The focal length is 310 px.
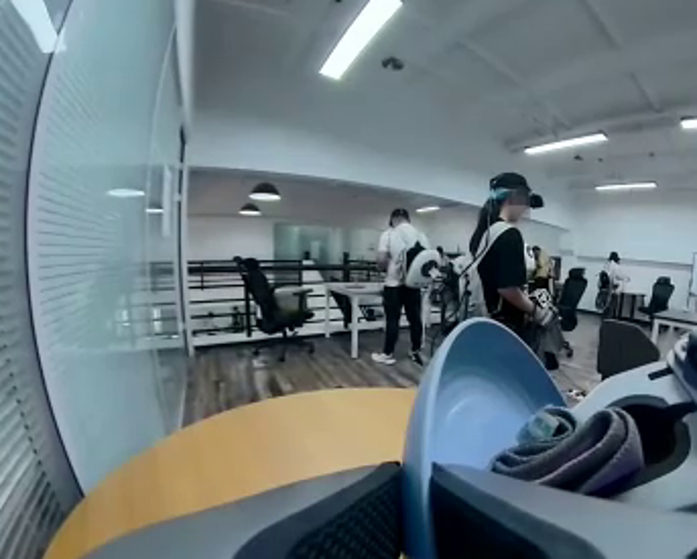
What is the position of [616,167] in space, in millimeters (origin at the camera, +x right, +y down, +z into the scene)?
(5177, -2412, 4602)

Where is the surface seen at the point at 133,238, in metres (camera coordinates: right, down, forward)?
(-0.885, -0.180, 1.174)

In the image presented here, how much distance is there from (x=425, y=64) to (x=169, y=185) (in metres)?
3.279

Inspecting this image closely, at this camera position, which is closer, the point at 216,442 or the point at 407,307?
the point at 216,442

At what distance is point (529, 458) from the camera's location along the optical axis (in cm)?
11.2

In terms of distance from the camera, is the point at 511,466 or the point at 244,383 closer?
the point at 511,466

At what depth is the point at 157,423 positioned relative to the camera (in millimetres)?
1268

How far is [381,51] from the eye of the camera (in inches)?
129.25

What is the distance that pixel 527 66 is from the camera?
303.3cm

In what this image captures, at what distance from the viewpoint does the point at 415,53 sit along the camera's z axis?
128.29 inches

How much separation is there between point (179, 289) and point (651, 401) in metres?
3.497

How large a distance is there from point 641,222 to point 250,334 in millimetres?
7331

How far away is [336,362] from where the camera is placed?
306.8cm

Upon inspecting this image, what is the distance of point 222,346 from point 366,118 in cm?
347.6

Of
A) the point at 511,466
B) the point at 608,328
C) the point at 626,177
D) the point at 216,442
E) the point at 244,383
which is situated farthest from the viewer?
the point at 626,177

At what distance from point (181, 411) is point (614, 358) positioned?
2.895 m

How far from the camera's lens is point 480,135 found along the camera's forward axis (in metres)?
4.848

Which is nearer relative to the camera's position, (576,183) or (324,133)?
(324,133)

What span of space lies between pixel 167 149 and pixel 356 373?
7.636 feet

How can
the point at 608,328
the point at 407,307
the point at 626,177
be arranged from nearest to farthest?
1. the point at 608,328
2. the point at 407,307
3. the point at 626,177

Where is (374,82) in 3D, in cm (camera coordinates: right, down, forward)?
(28.7, -272.1, 391.3)

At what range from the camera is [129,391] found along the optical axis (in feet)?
3.123

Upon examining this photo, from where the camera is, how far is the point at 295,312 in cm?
320.7
